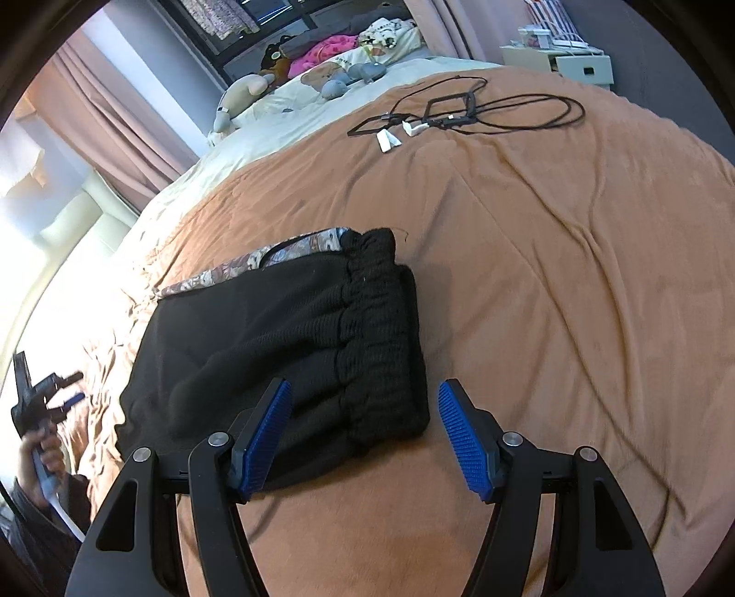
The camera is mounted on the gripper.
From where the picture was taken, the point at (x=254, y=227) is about 44.6 cm away.
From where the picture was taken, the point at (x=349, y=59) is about 94.9 cm away.
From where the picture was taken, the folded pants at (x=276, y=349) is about 20.5 cm away.
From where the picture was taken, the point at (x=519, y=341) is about 16.7 cm away.
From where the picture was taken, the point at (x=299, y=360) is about 20.2 cm away.
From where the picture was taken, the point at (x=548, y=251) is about 18.2 cm away.
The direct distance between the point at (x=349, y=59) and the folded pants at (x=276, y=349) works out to 137.4 cm.
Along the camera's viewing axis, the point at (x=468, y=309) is 20.1 cm out.
